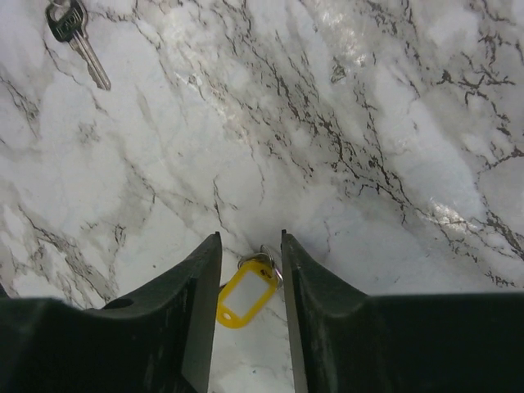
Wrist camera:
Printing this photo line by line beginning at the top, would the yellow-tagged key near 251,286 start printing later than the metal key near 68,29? Yes
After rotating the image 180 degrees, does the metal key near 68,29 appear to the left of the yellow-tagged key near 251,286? No
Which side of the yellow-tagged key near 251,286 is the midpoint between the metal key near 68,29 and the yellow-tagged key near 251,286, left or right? Left
